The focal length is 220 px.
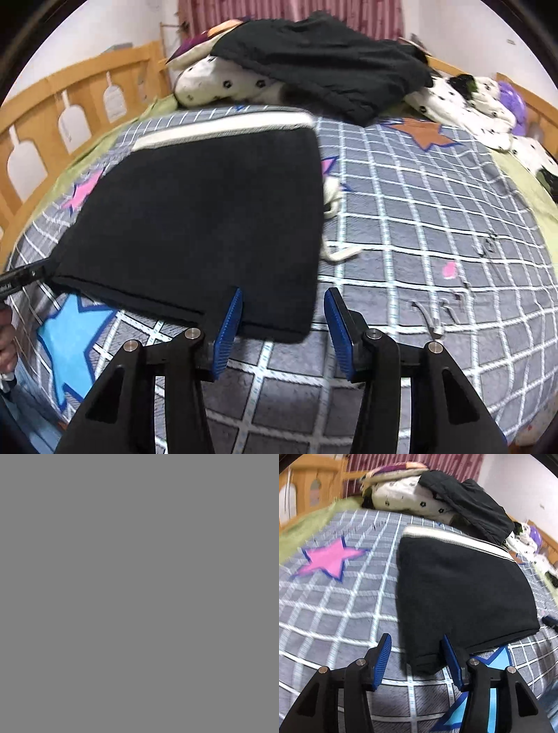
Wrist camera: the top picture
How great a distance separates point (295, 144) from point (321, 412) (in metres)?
0.224

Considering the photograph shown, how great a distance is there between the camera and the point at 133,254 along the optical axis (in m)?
0.152

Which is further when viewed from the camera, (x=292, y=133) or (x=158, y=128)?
(x=158, y=128)

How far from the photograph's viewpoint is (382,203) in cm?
21.9

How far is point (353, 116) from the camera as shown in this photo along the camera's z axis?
367 mm

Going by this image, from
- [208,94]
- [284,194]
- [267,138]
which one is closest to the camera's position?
[284,194]

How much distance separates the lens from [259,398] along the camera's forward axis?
0.338 feet

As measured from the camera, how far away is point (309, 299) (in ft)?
0.438

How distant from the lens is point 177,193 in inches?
7.14

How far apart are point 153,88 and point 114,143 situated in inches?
23.99

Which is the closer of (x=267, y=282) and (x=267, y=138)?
(x=267, y=282)

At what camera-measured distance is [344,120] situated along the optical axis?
0.392m

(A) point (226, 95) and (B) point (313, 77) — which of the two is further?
(A) point (226, 95)

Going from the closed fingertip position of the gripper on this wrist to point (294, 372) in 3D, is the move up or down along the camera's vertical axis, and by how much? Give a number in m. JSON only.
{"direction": "down", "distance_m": 0.047}

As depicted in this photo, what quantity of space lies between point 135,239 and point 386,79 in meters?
0.519

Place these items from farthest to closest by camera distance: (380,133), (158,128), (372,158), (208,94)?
(208,94), (158,128), (380,133), (372,158)

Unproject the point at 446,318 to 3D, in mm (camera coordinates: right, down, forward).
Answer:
(132, 65, 127)

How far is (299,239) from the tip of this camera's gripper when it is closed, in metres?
0.041

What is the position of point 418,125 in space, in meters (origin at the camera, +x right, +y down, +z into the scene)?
(0.321, -0.264, 0.383)

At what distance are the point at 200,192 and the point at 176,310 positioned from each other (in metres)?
0.101

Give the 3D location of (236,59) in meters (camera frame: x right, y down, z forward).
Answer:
(-0.115, -0.437, 0.382)

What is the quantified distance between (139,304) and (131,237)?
6.3cm

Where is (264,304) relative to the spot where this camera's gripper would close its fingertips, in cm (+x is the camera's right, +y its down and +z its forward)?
(-1.3, 0.6, 0.2)

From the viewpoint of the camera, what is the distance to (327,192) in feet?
0.635

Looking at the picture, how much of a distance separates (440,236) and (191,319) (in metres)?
0.242

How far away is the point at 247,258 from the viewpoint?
14.3 centimetres

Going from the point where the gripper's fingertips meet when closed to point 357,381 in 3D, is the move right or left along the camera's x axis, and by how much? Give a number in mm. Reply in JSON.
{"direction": "right", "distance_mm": 26}
